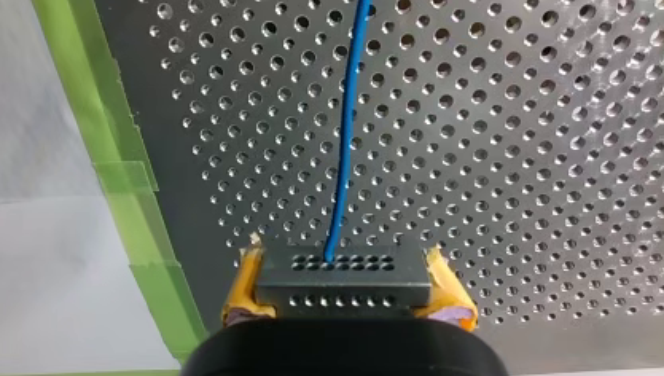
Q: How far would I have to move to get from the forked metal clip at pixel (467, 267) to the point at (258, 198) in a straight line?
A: This image doesn't seem to have a forked metal clip in it.
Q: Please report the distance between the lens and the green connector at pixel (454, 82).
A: I don't see the green connector anywhere in the frame.
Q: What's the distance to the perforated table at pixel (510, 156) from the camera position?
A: It's roughly 12.5 in from the lens.
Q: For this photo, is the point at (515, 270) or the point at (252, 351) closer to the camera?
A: The point at (252, 351), I think.
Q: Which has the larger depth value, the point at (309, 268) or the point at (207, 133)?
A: The point at (207, 133) is more distant.
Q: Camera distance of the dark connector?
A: 4.5 in from the camera.
